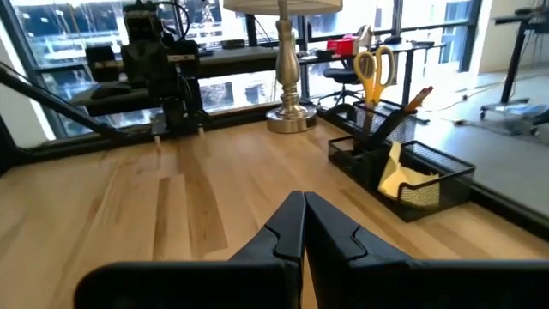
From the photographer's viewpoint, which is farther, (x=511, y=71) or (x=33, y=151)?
(x=511, y=71)

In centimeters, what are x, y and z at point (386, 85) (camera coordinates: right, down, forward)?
(18.9, -12.5, 49.3)

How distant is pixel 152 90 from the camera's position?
61.3 centimetres

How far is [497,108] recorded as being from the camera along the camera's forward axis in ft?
9.395

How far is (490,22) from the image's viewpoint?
4.344m

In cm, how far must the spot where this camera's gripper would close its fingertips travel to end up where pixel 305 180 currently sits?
35.2

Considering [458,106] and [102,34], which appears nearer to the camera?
[102,34]

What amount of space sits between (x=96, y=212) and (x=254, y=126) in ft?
1.337

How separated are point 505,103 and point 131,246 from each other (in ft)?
12.486

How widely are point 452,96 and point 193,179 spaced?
4237mm

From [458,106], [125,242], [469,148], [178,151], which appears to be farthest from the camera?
[458,106]

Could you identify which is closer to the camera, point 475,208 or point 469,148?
point 475,208

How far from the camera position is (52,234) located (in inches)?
14.87

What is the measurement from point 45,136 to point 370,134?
349.1 cm

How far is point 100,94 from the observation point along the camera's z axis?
0.932 meters

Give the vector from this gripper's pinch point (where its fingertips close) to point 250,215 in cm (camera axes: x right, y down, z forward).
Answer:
(-5.2, 6.4, 27.4)

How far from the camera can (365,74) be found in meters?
0.486

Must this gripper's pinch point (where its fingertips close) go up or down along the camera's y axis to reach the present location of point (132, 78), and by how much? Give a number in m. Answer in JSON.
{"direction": "up", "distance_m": 0.163}

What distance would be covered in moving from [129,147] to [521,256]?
72.9 cm

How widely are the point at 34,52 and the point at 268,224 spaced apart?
13.222 ft

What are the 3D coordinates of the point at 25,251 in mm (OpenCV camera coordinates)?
(-324, 122, 350)

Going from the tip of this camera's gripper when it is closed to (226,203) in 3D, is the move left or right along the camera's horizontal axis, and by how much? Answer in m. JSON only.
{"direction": "left", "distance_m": 0.090}

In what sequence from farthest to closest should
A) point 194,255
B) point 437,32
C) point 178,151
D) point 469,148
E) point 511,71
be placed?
point 437,32 → point 511,71 → point 469,148 → point 178,151 → point 194,255

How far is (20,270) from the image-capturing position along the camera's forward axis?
321 millimetres

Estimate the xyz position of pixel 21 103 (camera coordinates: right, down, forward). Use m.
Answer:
(-2.501, -0.509, 2.666)

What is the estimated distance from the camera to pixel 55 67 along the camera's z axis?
3.043 m

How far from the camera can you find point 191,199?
435 mm
